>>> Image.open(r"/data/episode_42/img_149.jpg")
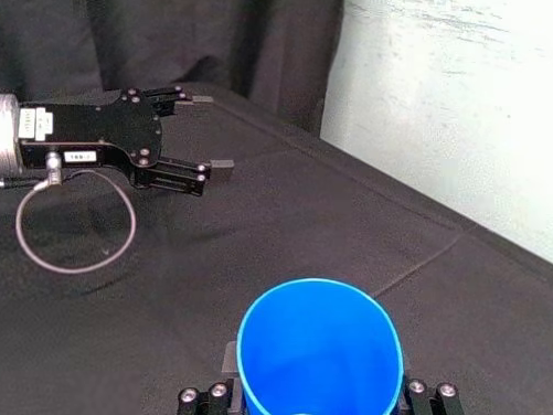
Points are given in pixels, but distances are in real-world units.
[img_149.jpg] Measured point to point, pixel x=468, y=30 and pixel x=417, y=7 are 109 millimetres apart.
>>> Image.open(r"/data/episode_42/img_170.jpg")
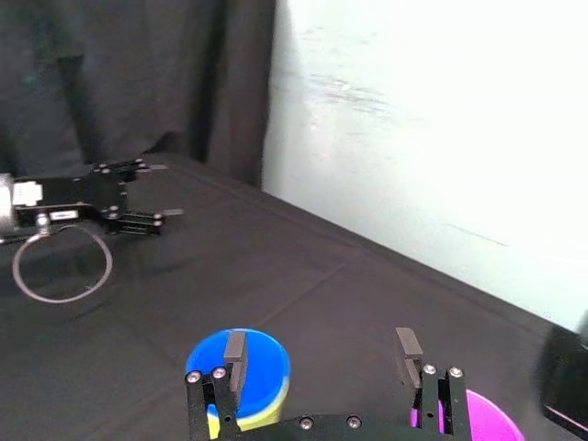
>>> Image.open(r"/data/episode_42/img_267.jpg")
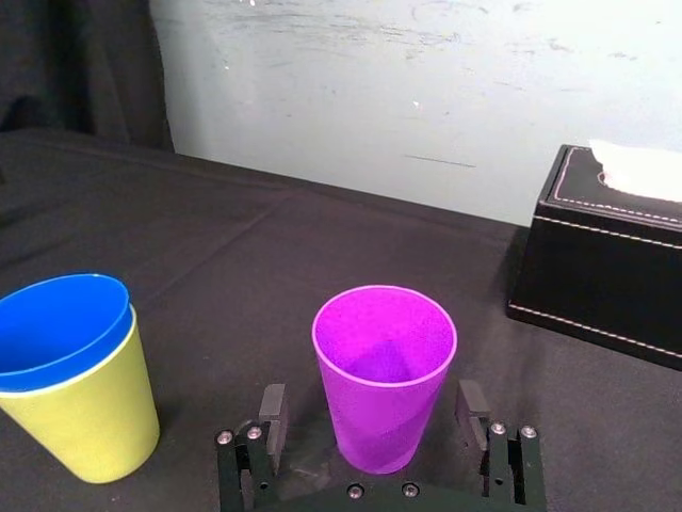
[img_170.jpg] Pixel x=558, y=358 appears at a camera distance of 380 millimetres.
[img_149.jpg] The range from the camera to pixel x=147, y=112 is 345 millimetres.
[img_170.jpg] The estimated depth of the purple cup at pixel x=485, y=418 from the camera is 234 millimetres.
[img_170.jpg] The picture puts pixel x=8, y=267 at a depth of 444 millimetres.
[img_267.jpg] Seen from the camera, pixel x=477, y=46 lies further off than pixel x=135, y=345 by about 402 millimetres.
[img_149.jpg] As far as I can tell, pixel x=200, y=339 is 322 millimetres from the camera.
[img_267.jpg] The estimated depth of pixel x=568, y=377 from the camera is 266 millimetres.
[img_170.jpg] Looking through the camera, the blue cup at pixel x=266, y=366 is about 255 millimetres away.
